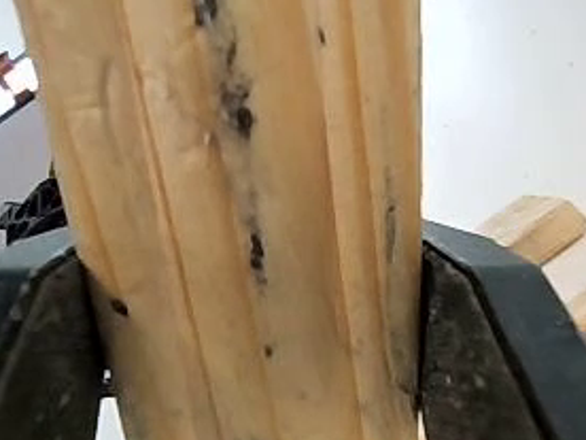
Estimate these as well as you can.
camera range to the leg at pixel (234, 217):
3 in
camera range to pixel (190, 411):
3 in
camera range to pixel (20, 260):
3 in
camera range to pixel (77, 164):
3 in
